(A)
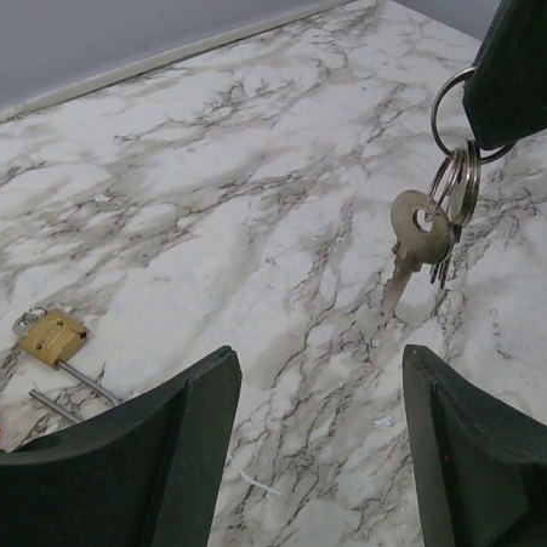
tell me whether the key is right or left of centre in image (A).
Right

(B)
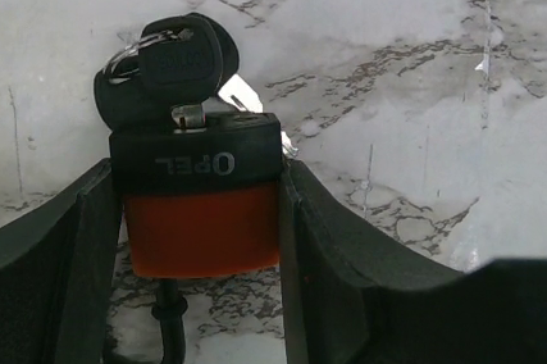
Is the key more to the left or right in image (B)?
Left

